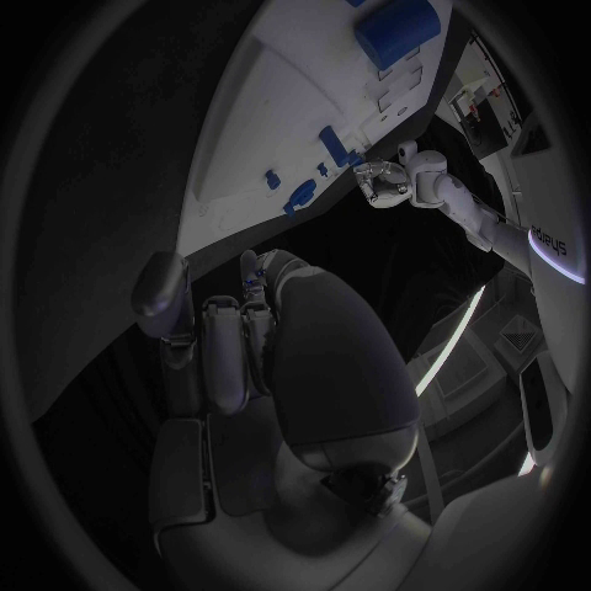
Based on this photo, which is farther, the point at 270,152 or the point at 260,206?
the point at 260,206

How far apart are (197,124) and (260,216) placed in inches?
7.90

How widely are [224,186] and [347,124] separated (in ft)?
0.574

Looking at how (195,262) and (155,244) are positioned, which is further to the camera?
(195,262)

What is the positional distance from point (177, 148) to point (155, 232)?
0.232ft

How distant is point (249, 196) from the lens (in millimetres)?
184

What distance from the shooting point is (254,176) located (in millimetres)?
132

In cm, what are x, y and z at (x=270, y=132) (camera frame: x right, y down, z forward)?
(-1.5, -9.2, 9.5)

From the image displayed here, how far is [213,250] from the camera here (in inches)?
10.12

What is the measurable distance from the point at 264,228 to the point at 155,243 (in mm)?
258

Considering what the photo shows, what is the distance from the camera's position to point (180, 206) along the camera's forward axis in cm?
11.7

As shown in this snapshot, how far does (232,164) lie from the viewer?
9.8cm

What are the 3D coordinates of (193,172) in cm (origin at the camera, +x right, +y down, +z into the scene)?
(-6.9, -6.9, 9.3)

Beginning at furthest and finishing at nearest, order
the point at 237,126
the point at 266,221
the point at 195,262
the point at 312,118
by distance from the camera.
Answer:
the point at 266,221 > the point at 195,262 > the point at 312,118 > the point at 237,126

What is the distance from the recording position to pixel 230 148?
0.275ft

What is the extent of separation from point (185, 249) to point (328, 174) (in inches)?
11.13

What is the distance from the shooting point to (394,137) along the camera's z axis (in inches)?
12.40

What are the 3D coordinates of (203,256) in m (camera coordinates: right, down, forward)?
(-0.141, -0.050, 0.243)

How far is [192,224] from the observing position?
0.478 ft

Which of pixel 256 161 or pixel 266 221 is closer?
pixel 256 161

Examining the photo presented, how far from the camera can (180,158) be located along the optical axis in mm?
81

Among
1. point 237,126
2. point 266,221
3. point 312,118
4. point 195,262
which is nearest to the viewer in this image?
point 237,126

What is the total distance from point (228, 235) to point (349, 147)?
0.757 feet
